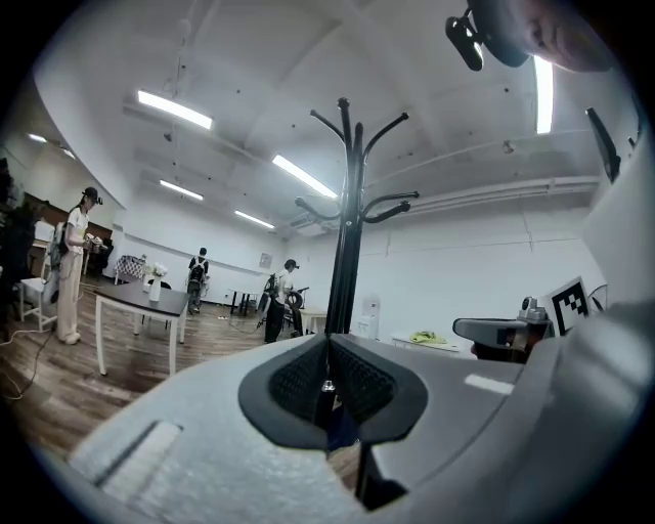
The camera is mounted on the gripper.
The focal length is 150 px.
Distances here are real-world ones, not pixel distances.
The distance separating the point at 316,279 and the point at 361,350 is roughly four hundred fifty-four centimetres.
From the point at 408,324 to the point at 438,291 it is seventy-six centimetres.
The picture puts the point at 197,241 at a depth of four hundred seventeen centimetres.
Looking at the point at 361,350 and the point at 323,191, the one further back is the point at 323,191.
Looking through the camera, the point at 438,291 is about two hundred nineteen centimetres away.
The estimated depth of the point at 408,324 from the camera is two hundred thirty-eight centimetres.
